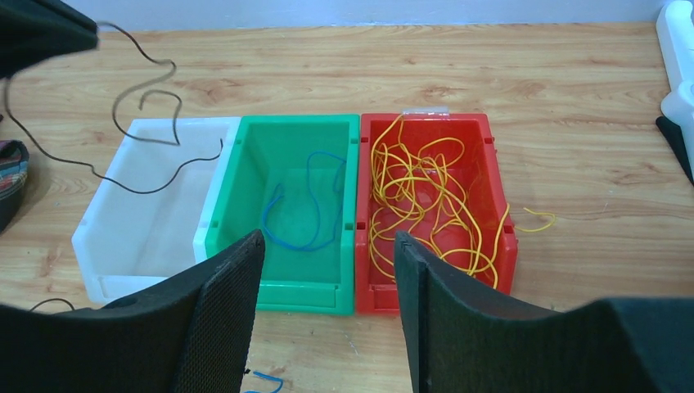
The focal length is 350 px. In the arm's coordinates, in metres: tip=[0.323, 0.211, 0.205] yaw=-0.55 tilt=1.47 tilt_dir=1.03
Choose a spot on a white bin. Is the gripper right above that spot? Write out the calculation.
White bin: pixel (133, 235)
Where the gripper would land: (359, 340)
Error right in the image ≈ -0.227 m
Error up in the image ≈ 0.099 m
Image right, in the arm's axes = (cos(yaw), sin(yaw)) = (cos(-0.55), sin(-0.55)) = (0.853, -0.523)
Image up, in the arm's axes = (-sin(yaw), cos(yaw)) = (0.523, 0.853)
Move = error right × image right + error up × image up = -0.227 × (0.853, -0.523) + 0.099 × (0.523, 0.853) = (-0.142, 0.203) m
Target = tip + move = (0.323, 0.211) + (-0.142, 0.203) = (0.181, 0.414) m
Distance to move = √((-0.142)² + 0.203²) = 0.248 m
Lined up (within 0.02 m)? 0.248 ≥ 0.02, so no
